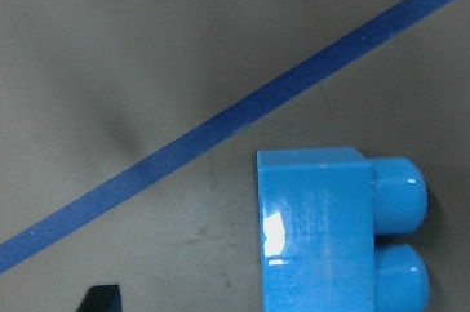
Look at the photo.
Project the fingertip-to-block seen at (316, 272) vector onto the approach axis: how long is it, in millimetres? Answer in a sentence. In the gripper's forward direction, the gap from the tips to the block seen at (316, 272) measures 38 mm.
